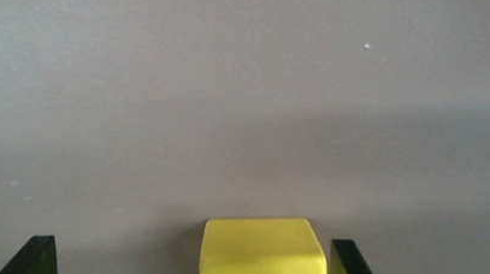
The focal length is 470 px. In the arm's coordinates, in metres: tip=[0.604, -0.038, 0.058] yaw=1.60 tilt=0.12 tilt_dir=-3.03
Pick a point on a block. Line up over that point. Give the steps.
Block: pixel (264, 266)
Where the gripper would land: (205, 205)
Offset right in the picture ≈ 0.025 m
Offset up in the picture ≈ -0.012 m
Picture right, in the arm's axes = (cos(yaw), sin(yaw)) = (cos(1.60), sin(1.60)) = (-0.029, 1.000)
Picture up, in the arm's axes = (-sin(yaw), cos(yaw)) = (-1.000, -0.029)
Move = offset right × picture right + offset up × picture up = 0.025 × (-0.029, 1.000) + (-0.012) × (-1.000, -0.029) = (0.011, 0.025) m
New position = tip + move = (0.604, -0.038) + (0.011, 0.025) = (0.615, -0.013) m
Length of the move = √(0.011² + 0.025²) = 0.027 m
Lined up before moving (within 0.02 m)? 0.027 ≥ 0.02, so no
